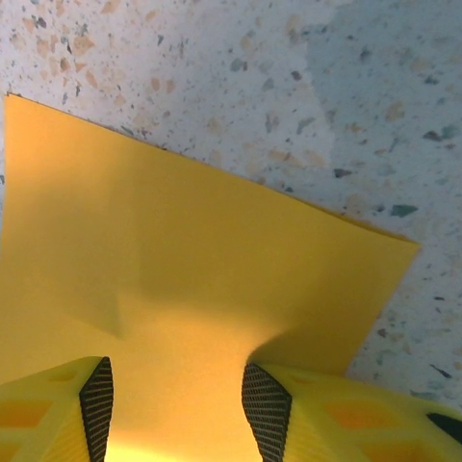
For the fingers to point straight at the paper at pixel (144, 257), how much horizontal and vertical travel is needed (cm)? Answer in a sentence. Shift it 1.0 cm to the left and 2.8 cm up.
